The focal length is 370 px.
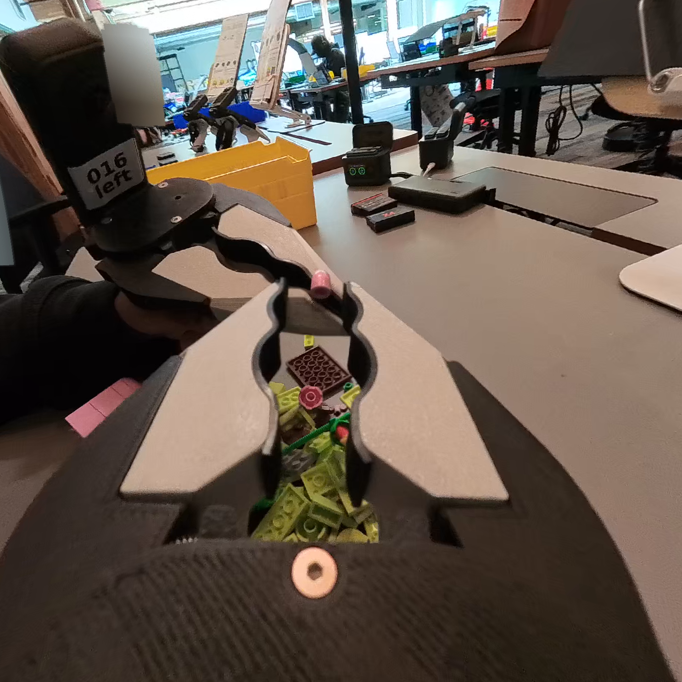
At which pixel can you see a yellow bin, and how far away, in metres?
(253, 177), 0.453 metres

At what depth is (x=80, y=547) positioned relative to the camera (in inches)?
2.19

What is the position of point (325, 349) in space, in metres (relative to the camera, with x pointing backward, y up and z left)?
(-0.305, -0.005, 0.015)

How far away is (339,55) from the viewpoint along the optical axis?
4439mm

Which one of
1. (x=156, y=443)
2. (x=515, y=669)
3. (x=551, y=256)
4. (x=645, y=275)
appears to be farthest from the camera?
(x=551, y=256)

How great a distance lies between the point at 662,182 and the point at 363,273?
37.1 centimetres

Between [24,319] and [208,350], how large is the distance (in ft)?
0.876

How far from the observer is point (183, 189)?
20.7 cm

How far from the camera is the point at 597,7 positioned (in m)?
0.281

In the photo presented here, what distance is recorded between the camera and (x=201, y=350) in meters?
0.093

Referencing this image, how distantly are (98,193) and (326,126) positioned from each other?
1.198 m

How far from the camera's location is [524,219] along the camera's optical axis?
433 mm

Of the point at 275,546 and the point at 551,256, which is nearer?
the point at 275,546

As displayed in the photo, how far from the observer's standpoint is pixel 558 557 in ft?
0.197

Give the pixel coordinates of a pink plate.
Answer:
(100, 406)

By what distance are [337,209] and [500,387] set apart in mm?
413

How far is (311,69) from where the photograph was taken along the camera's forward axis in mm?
3976

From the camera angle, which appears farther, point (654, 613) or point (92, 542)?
point (654, 613)

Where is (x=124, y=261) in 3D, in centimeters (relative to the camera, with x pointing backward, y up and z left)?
(-17.9, 4.2, 11.2)
